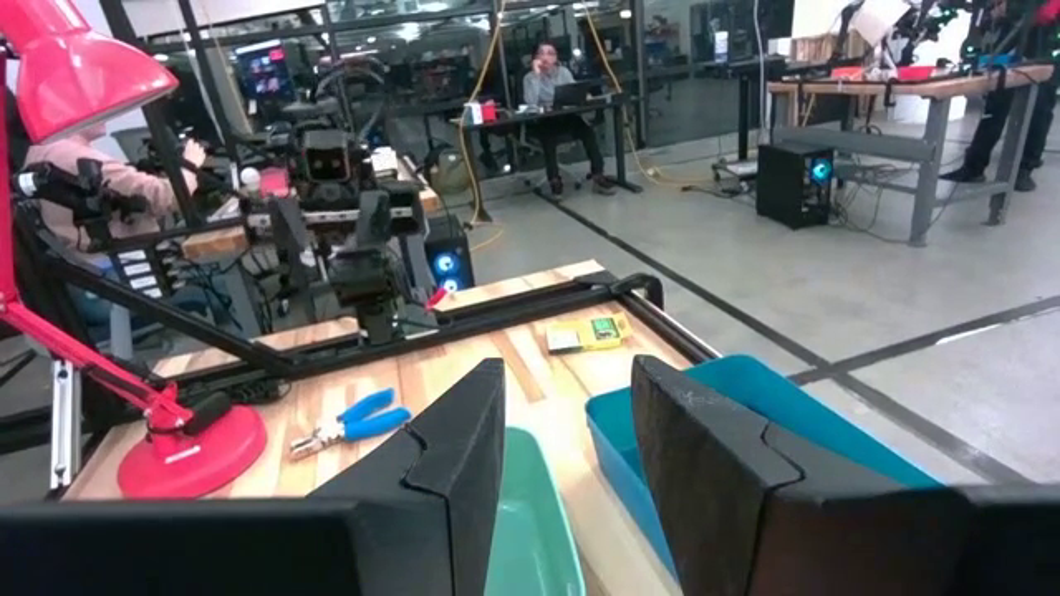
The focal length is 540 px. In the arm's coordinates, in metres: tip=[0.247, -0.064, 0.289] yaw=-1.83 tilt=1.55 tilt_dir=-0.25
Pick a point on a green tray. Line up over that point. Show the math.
Green tray: pixel (535, 570)
Where the gripper would land: below the image
Error right in the image ≈ -0.049 m
Error up in the image ≈ 0.217 m
Image right, in the arm's axes = (cos(yaw), sin(yaw)) = (cos(-1.83), sin(-1.83)) = (-0.256, -0.967)
Image up, in the arm's axes = (-sin(yaw), cos(yaw)) = (0.967, -0.256)
Move = error right × image right + error up × image up = -0.049 × (-0.256, -0.967) + 0.217 × (0.967, -0.256) = (0.222, -0.008) m
Goal = tip + move = (0.247, -0.064) + (0.222, -0.008) = (0.469, -0.072) m
Length of the move = √(0.222² + (-0.008)²) = 0.222 m
Lined up to begin with (within 0.02 m)? 0.222 ≥ 0.02, so no
